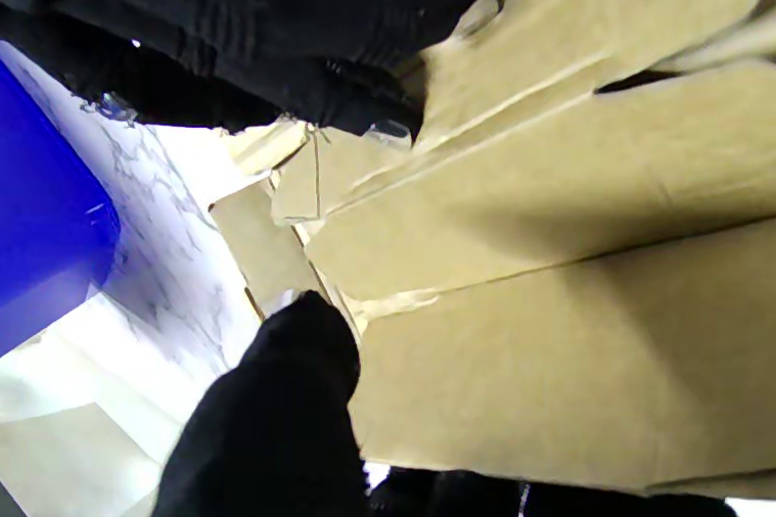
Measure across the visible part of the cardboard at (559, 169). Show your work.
Actual size ≈ 3.5 cm
Endpoints: (547, 113), (580, 259)
Size in pixels = √((580 - 547)² + (259 - 113)²) = 150 px
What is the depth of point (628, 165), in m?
0.12
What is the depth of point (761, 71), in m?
0.09
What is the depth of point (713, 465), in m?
0.09
